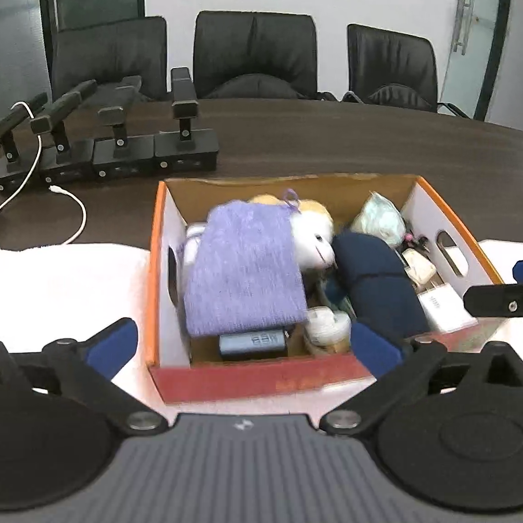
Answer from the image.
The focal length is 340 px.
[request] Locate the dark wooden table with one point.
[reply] (x=361, y=143)
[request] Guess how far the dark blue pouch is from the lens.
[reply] 27.9 cm
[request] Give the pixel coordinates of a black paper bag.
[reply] No black paper bag in this image
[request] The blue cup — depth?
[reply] Not in this picture
